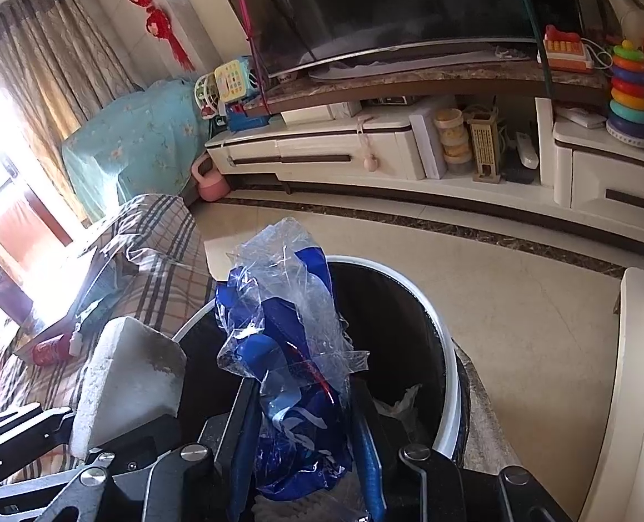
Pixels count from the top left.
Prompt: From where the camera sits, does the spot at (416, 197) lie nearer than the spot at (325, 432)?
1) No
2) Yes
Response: 1

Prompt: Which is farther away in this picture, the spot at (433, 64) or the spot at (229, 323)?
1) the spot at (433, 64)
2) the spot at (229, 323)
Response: 1

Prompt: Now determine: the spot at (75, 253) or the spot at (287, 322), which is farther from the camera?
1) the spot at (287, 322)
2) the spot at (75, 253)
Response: 2

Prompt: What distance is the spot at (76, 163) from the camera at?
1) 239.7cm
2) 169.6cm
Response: 2

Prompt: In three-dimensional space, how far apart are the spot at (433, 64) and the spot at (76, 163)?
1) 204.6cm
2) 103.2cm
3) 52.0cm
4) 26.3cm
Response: 1

